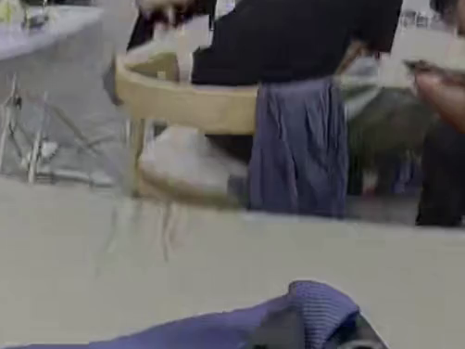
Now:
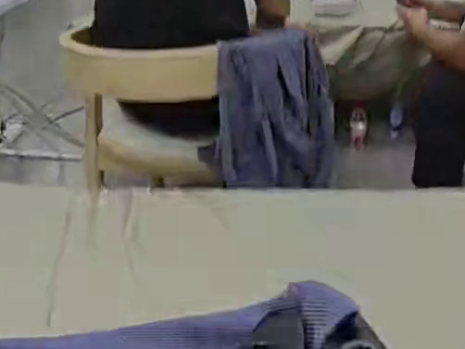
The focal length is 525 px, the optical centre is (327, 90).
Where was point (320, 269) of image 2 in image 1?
[320, 274]
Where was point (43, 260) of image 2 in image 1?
[93, 252]
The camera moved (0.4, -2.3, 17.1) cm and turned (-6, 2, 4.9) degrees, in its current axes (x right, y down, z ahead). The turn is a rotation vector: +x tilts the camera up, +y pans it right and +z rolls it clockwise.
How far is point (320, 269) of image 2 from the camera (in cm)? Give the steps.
Same point in image 1: (320, 274)
Lens distortion: too large to triangulate
Depth by eye ≈ 72.5 cm
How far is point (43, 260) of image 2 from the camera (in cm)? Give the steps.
Same point in image 1: (93, 252)
Lens distortion: too large to triangulate
Depth by eye ≈ 71.1 cm
